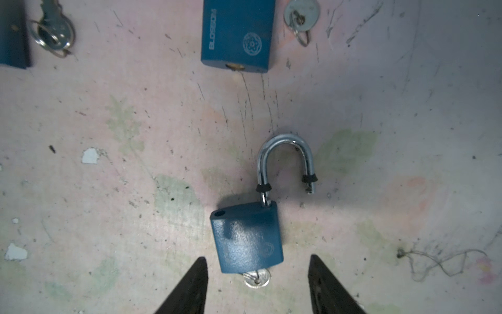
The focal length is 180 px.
**Question:** Describe the blue padlock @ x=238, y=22's position with the gripper's fingertips as the reference point: three values x, y, z in inches, camera axes x right, y down, z forward.
**Answer:** -0.3, -4.7, -0.1

**Question:** Assuming camera axes x right, y down, z forward, what's the position vector of the ringed key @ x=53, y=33 with respect to the gripper fingertips, in inches?
**Answer:** -4.5, -4.7, 0.3

